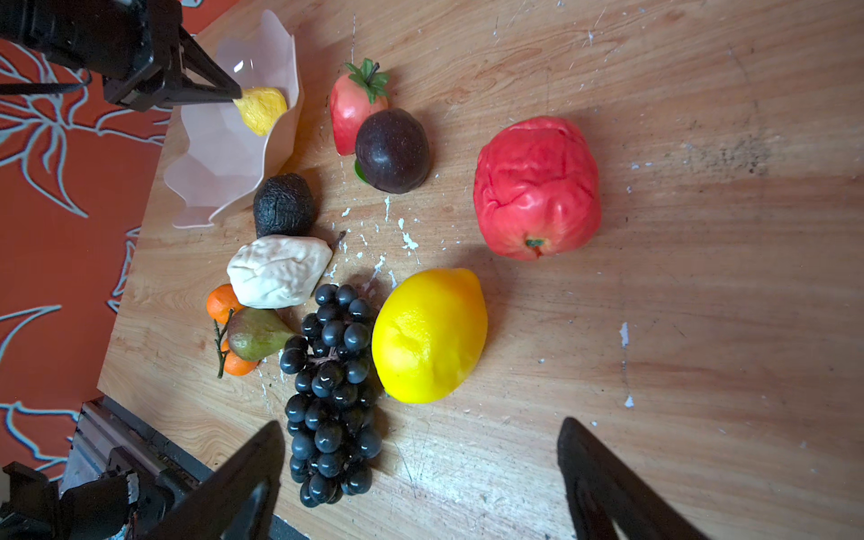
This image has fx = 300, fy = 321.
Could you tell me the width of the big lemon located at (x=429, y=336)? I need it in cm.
7.1 cm
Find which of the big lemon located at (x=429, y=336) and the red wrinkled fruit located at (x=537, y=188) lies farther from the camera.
the big lemon
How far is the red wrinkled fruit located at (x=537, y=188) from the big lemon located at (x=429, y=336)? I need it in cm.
9.2 cm
